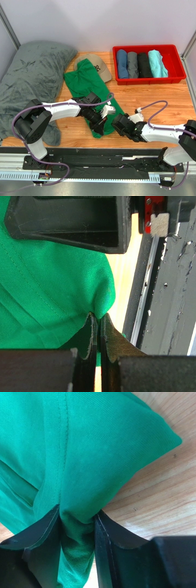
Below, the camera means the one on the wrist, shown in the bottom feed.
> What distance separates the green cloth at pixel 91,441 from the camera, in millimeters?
around 116 millimeters
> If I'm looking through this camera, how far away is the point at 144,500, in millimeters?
around 126 millimeters
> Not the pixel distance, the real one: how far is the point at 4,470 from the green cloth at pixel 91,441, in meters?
around 0.118 meters
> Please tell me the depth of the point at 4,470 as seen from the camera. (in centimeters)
around 18.2 centimeters
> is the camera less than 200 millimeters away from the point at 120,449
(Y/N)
Y
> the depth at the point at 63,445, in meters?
around 0.130 meters
